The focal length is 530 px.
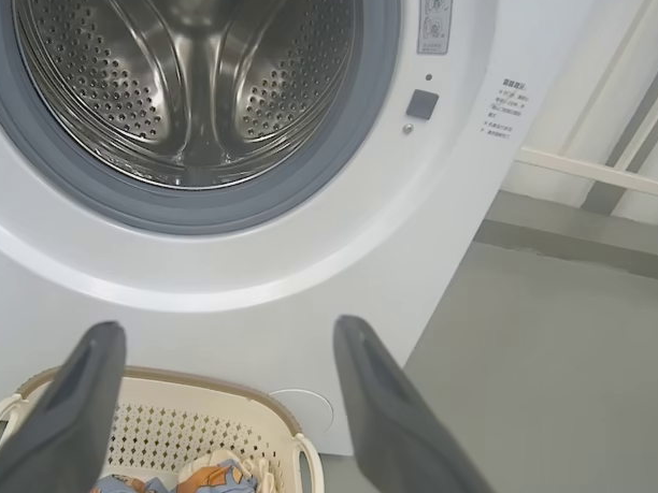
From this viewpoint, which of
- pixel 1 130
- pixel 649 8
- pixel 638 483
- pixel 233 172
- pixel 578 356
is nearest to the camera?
pixel 1 130

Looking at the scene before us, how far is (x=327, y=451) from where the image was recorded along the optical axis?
648mm

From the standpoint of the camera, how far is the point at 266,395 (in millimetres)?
543

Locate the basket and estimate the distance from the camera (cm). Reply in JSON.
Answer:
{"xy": [158, 382], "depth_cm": 52.0}

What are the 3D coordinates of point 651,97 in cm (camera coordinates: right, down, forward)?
(84.5, -39.5, 150.2)

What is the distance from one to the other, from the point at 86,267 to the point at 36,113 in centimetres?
14.6

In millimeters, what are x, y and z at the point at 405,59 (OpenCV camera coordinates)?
(60, -146, 423)

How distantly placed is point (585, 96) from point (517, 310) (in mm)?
662

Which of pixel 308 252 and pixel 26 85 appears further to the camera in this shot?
pixel 308 252

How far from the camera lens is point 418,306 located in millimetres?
544

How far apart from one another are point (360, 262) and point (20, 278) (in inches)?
12.19

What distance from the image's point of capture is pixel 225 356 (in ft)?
1.741

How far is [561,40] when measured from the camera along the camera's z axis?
421 millimetres

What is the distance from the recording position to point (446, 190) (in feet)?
1.559

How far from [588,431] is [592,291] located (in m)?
0.532

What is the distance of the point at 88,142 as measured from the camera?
47.7cm

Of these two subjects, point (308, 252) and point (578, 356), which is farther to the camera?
point (578, 356)

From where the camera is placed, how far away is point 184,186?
48.6 cm
